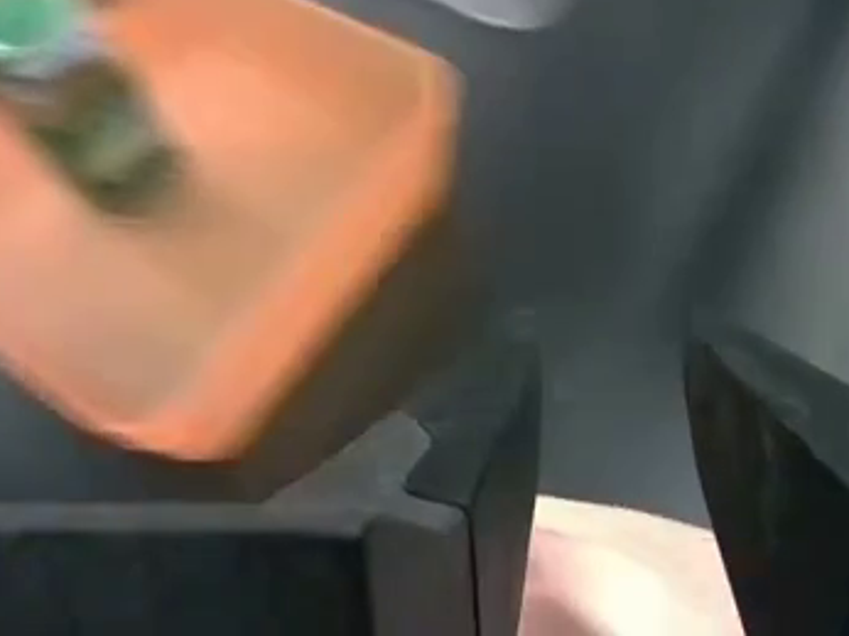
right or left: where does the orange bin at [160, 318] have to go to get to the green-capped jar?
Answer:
left
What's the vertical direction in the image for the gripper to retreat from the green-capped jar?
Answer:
down
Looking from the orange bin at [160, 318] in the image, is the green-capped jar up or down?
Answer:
up
